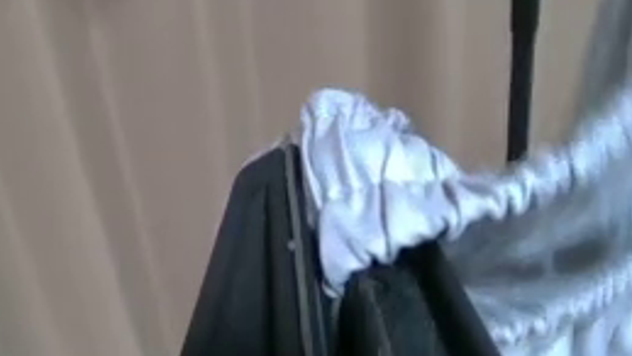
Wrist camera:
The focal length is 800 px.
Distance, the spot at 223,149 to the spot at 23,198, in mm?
Approximately 249 mm.
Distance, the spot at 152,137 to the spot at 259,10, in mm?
Approximately 193 mm.
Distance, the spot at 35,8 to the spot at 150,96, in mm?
Approximately 164 mm.
